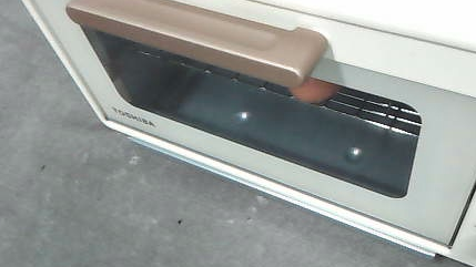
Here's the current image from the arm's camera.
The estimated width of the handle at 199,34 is 2.6 centimeters.
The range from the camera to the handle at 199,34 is 23.2 centimeters.
